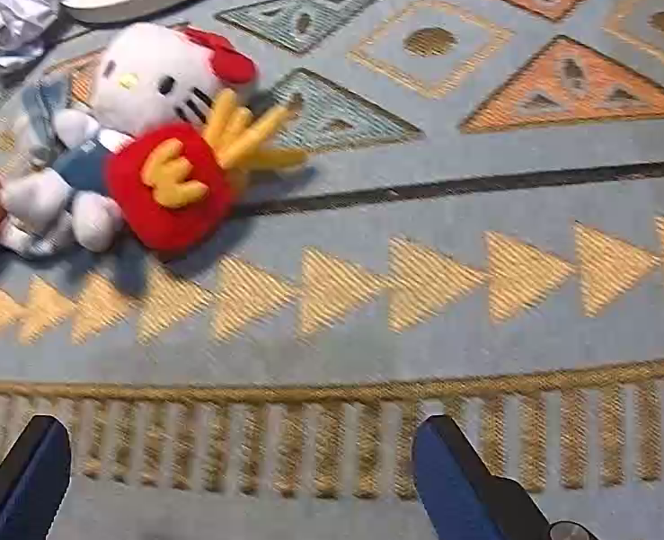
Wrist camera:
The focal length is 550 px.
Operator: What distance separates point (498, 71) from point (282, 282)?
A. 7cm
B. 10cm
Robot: B
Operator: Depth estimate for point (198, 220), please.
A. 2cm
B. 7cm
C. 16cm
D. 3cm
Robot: C
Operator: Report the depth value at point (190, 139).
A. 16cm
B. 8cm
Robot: A
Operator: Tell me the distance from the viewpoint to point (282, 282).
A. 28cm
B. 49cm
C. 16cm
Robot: C
